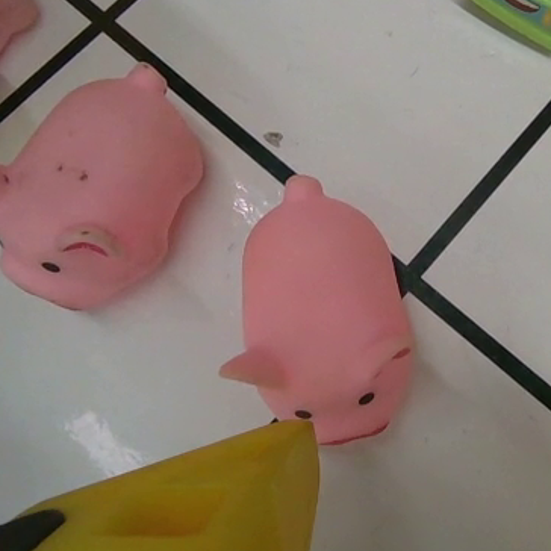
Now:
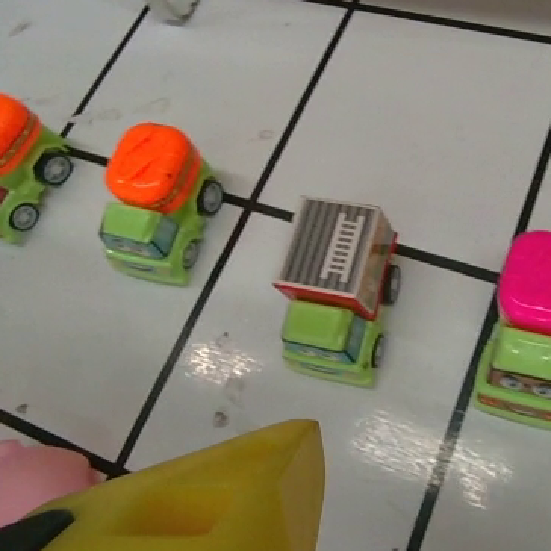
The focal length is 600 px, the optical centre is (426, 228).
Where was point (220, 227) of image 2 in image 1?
out of view
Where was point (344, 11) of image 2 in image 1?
out of view
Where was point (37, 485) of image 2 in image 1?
[355, 264]
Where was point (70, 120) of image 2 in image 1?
out of view
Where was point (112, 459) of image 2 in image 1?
[406, 259]
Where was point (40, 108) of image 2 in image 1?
out of view
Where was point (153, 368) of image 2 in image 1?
[485, 154]
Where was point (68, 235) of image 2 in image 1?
out of view
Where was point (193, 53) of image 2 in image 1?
out of view
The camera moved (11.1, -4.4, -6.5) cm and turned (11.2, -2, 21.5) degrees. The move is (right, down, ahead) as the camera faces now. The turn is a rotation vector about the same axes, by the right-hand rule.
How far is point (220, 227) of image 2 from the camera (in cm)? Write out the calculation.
Same point in image 1: out of view, so can't triangulate
Estimated depth ≈ 22.4 cm
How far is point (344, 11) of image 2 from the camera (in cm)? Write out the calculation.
Same point in image 1: out of view, so can't triangulate
Estimated depth ≈ 25.9 cm
